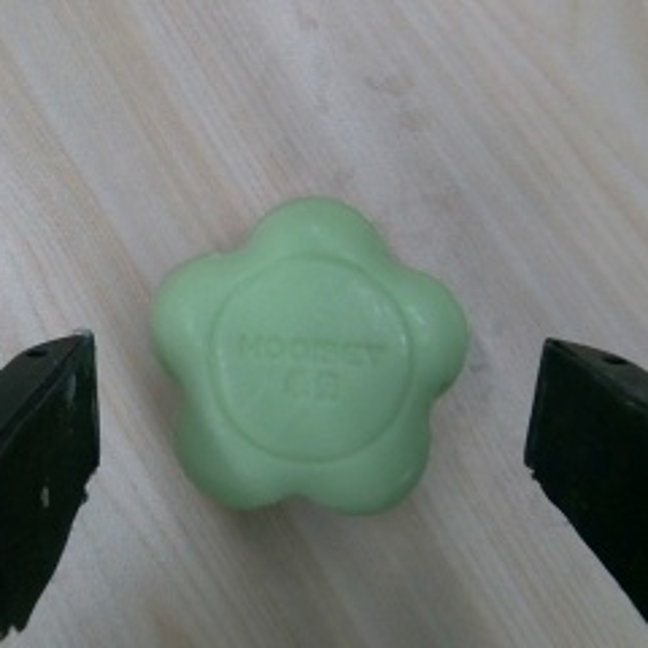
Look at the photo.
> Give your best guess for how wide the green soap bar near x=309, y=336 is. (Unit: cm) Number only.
6.1
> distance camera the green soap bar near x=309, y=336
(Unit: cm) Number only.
11.1
